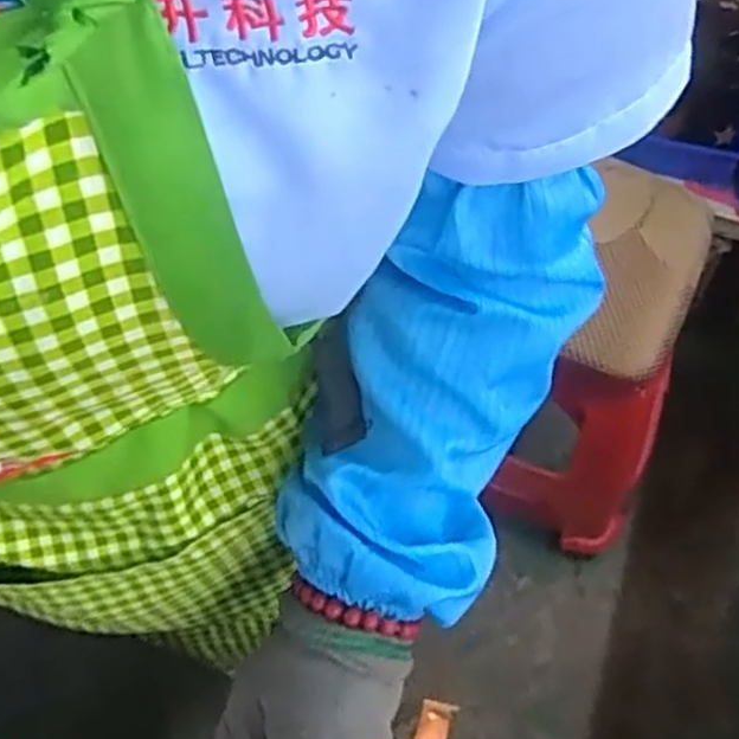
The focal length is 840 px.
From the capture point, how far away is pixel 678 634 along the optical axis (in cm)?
126.7

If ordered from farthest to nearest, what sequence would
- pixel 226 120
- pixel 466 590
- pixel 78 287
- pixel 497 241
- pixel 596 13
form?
pixel 466 590 → pixel 497 241 → pixel 596 13 → pixel 78 287 → pixel 226 120

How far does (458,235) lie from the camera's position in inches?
12.80

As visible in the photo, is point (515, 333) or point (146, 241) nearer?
point (146, 241)

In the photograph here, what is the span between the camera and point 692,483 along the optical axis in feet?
4.332

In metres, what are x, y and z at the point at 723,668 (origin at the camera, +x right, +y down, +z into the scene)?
(0.521, 0.432, 1.246)

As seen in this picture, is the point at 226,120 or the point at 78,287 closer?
the point at 226,120

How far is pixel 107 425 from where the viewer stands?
0.281 m

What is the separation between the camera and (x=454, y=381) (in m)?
0.363

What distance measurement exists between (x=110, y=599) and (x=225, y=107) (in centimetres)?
32.8

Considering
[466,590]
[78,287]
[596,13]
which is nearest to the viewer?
[78,287]

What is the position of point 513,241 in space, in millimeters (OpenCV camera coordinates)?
(58, -52, 332)

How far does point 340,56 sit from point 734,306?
1326 millimetres

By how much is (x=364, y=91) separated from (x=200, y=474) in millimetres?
274

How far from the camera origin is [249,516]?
435 mm

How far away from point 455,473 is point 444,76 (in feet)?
0.742

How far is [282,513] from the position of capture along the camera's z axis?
16.35 inches

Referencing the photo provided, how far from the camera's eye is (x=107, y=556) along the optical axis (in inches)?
17.20

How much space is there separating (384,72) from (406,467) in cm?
22.1

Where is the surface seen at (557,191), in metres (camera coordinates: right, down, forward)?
(0.074, -0.070, 0.318)

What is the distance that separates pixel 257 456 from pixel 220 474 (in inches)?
0.72

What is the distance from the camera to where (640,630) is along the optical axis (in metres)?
1.277

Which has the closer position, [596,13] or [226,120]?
[226,120]
